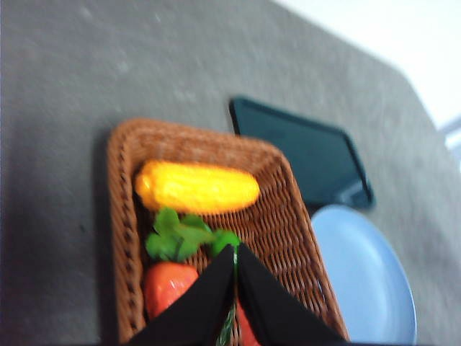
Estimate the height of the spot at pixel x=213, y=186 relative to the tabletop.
2.4 inches
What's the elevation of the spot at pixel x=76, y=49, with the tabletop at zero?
0.0 inches
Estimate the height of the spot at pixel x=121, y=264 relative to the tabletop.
2.5 inches
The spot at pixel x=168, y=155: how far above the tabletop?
1.5 inches
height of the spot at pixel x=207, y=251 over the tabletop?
1.0 inches
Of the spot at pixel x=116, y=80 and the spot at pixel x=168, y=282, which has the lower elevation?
the spot at pixel x=116, y=80
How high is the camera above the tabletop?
11.0 inches
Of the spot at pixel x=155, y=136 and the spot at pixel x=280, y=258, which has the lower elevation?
the spot at pixel x=280, y=258
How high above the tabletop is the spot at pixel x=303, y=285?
1.7 inches
